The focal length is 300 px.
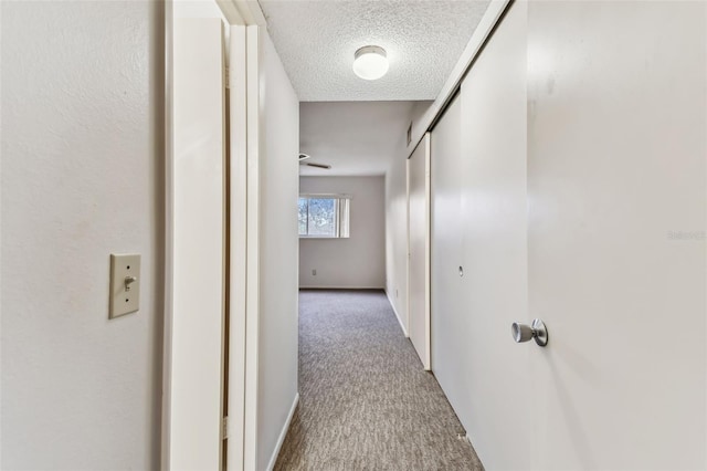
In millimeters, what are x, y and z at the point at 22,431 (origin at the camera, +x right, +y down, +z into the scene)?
(-445, 264, 410)

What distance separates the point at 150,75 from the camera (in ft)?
2.06

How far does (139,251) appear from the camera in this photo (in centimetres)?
60

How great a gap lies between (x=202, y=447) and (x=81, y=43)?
1375 mm

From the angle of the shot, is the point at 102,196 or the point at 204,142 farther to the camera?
the point at 204,142

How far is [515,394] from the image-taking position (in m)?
1.13

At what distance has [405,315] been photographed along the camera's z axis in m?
3.59

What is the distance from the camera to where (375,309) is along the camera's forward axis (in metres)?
4.72

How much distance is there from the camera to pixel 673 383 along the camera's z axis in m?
0.44

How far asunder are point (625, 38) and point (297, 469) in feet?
6.28

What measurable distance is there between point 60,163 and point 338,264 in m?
6.00

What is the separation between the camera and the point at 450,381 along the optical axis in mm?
2012

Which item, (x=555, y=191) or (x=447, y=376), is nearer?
(x=555, y=191)

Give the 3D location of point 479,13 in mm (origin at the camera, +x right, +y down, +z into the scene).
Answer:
(548, -960, 1320)

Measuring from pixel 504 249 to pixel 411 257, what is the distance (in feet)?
6.77

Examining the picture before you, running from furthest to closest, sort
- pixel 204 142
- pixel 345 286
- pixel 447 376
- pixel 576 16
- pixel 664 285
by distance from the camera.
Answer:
pixel 345 286 → pixel 447 376 → pixel 204 142 → pixel 576 16 → pixel 664 285

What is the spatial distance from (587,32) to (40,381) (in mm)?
1112

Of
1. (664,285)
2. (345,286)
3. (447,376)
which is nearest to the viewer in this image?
(664,285)

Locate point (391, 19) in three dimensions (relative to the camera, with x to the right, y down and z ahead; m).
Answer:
(0.17, -0.97, 1.37)

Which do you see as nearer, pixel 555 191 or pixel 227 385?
pixel 555 191

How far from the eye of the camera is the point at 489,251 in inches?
53.3

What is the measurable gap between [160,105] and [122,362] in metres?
0.52

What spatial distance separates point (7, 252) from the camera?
39 centimetres
